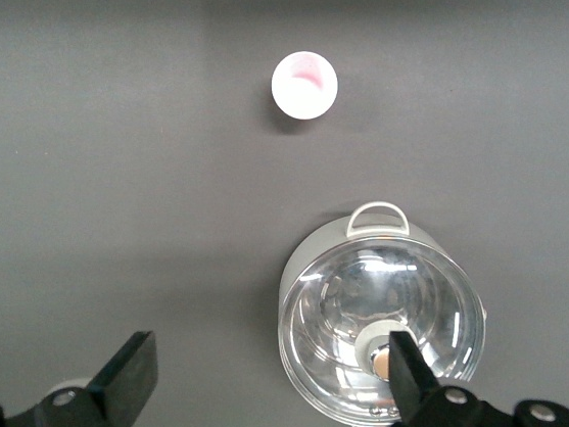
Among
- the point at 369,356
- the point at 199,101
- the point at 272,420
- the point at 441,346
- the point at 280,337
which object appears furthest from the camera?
the point at 272,420

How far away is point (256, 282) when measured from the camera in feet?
1.94

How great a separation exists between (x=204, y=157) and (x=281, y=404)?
0.40 m

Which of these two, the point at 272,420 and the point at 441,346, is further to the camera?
the point at 272,420

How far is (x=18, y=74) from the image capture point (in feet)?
1.77

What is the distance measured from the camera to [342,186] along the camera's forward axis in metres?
0.56

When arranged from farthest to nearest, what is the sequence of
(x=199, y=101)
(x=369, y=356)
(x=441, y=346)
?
(x=199, y=101) → (x=441, y=346) → (x=369, y=356)

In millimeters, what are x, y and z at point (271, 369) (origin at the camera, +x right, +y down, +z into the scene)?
(-21, 241, 616)

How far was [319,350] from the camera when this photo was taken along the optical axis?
0.53m

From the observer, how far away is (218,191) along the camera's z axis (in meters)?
0.56

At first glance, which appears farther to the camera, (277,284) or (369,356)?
(277,284)

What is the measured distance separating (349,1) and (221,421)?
25.72 inches

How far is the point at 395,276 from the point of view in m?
0.55

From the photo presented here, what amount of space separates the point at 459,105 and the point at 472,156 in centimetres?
7.4

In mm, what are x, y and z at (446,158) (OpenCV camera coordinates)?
(228, -77, 549)

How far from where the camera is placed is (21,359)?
2.033 feet

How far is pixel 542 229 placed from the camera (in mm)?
564

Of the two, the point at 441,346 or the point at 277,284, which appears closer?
the point at 441,346

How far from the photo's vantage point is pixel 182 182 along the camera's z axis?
564mm

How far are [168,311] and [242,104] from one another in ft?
1.07

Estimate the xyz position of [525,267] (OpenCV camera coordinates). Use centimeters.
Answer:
(35.6, 7.9, 57.6)

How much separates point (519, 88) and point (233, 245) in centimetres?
45.5

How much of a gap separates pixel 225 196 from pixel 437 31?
14.47 inches
